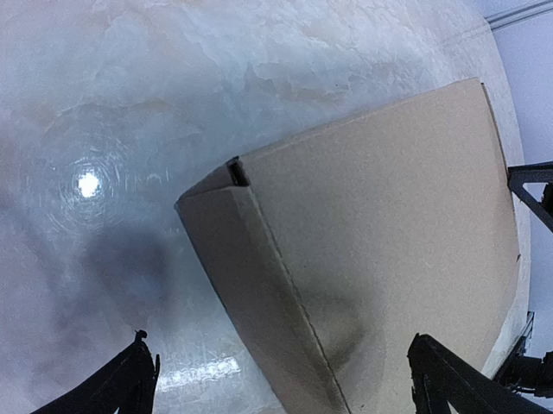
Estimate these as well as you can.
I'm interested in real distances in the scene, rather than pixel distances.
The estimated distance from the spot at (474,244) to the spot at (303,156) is 5.8 inches.
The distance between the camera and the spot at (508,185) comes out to 9.2 inches.
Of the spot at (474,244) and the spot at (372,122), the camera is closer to the spot at (372,122).
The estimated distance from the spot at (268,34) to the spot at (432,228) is 5.8 inches.
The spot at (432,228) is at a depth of 5.4 inches.
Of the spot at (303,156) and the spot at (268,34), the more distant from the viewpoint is the spot at (268,34).
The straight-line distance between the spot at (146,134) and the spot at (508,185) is 11.8 inches.
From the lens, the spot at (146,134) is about 5.1 inches away.
